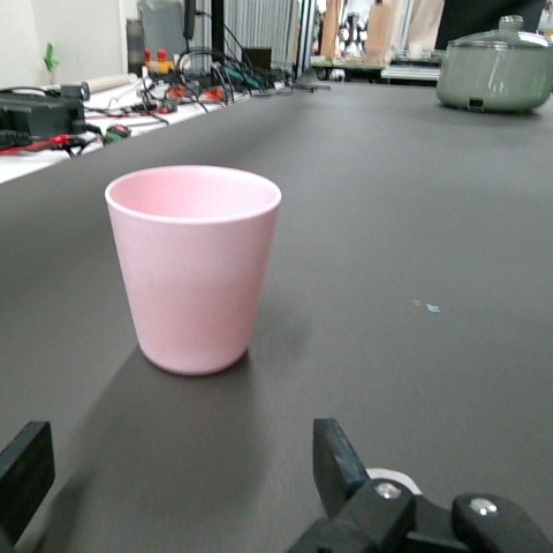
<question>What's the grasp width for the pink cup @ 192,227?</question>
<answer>2.5 in</answer>
